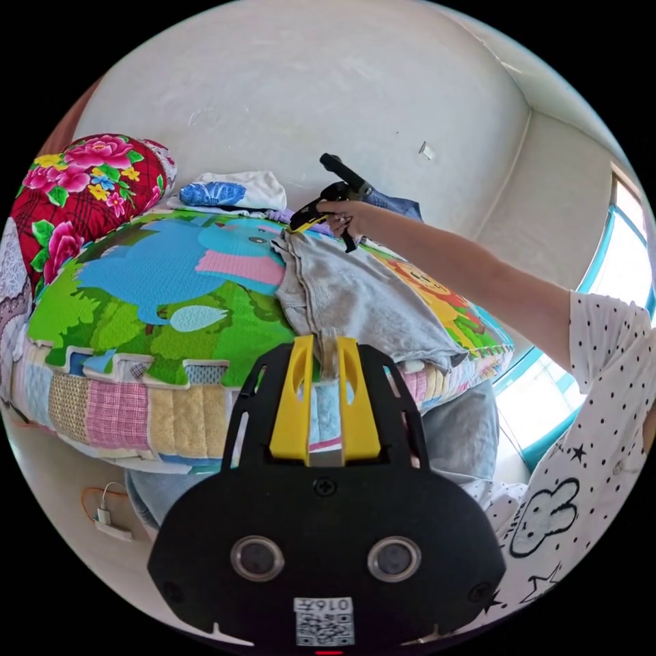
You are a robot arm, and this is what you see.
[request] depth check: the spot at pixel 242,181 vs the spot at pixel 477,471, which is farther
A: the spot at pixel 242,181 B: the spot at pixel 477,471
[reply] A
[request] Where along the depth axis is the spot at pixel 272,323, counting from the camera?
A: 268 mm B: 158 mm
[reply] A
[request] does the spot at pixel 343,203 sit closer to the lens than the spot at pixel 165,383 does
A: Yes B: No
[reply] B
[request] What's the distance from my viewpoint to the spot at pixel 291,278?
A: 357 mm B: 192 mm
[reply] A
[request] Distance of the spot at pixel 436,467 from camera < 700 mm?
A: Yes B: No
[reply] A
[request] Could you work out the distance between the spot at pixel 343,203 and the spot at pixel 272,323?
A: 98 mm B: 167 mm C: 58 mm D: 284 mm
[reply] D
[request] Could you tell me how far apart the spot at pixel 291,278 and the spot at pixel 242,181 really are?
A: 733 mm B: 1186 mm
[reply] A
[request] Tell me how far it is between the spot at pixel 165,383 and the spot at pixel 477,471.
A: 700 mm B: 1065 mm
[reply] A
